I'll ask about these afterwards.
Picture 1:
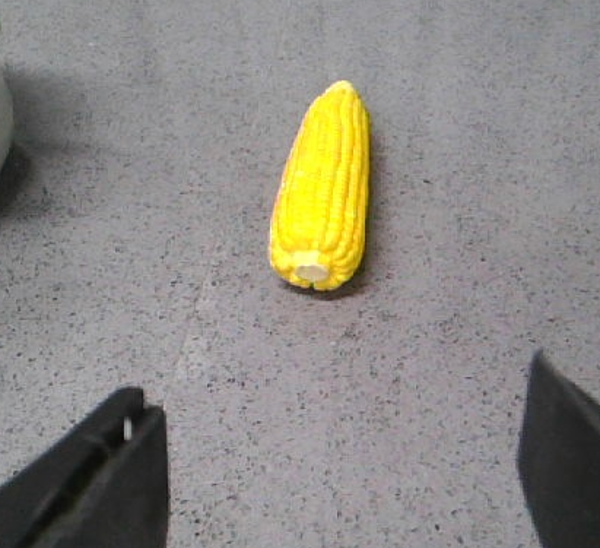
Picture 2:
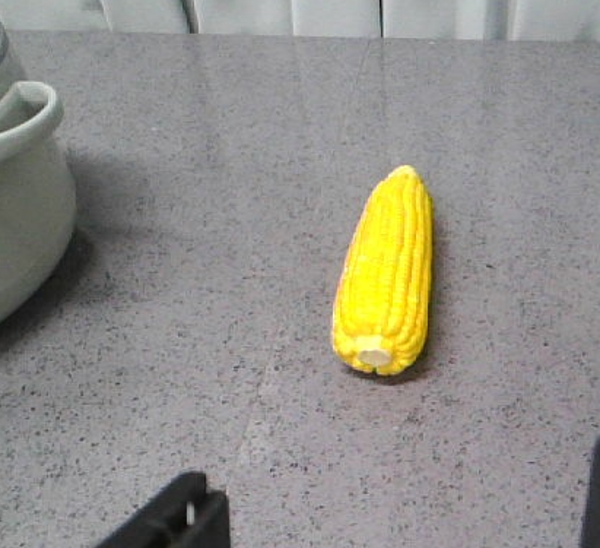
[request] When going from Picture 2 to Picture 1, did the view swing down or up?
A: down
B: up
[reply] A
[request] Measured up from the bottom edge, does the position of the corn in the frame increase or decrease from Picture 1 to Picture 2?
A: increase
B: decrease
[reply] B
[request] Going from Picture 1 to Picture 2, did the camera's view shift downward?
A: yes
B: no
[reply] B
